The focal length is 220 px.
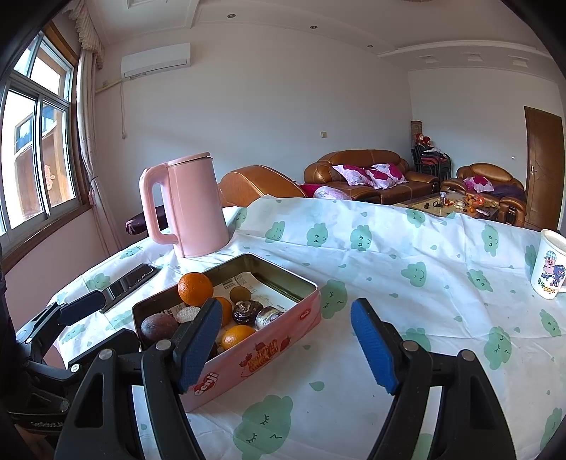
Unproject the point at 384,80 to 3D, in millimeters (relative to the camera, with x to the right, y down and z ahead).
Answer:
(1832, -3046, 2872)

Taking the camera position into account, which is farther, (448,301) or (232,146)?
(232,146)

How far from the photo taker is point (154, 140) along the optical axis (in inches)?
71.19

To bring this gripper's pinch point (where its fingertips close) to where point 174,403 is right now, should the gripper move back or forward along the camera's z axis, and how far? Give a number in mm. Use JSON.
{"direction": "back", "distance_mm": 85}

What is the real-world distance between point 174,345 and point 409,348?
9.4 centimetres

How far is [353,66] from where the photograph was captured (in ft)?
8.339

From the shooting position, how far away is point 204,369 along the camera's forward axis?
0.148m

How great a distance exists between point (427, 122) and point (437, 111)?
360 mm

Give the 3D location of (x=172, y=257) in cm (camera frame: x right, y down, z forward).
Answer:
(-25.4, 3.0, 44.2)

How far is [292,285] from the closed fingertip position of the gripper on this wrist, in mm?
151

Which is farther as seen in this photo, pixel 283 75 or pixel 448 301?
pixel 283 75

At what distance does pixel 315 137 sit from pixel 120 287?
9.539 ft

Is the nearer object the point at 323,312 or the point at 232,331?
the point at 232,331

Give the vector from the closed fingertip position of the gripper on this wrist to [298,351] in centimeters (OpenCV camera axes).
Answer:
(1.2, 7.7, 8.0)

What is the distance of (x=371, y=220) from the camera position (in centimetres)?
41.2

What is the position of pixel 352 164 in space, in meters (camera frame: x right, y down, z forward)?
(0.896, -1.075, 2.707)

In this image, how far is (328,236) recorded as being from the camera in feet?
1.442

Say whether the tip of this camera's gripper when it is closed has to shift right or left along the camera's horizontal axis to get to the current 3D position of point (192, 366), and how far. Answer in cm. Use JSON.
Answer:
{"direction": "left", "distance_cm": 3.8}

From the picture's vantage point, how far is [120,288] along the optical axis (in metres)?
0.331

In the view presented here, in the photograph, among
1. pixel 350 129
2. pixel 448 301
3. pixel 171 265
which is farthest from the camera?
pixel 350 129

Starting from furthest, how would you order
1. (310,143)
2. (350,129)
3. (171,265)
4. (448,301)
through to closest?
1. (350,129)
2. (310,143)
3. (171,265)
4. (448,301)

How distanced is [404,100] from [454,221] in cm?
459.7

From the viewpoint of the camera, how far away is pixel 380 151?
3.033 m

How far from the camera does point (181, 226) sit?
419 mm

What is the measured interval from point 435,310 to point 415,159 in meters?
4.276

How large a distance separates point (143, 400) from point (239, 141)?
254.7 cm

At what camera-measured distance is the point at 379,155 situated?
297.8cm
